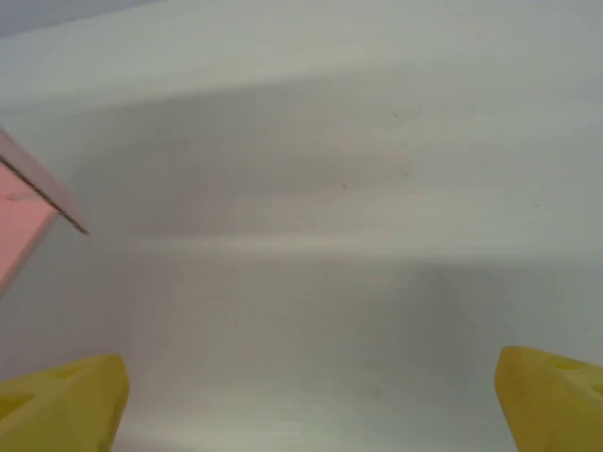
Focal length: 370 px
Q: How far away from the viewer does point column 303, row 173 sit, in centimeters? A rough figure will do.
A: Approximately 28 cm.
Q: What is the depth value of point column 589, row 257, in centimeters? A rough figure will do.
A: Point column 589, row 257 sits about 20 cm away.
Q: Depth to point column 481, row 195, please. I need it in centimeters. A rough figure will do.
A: Maybe 23 cm.
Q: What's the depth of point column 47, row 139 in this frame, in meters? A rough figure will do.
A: Depth: 0.39 m.
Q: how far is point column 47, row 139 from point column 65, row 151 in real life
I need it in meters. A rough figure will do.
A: About 0.04 m, straight-line.
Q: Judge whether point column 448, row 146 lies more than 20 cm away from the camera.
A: yes
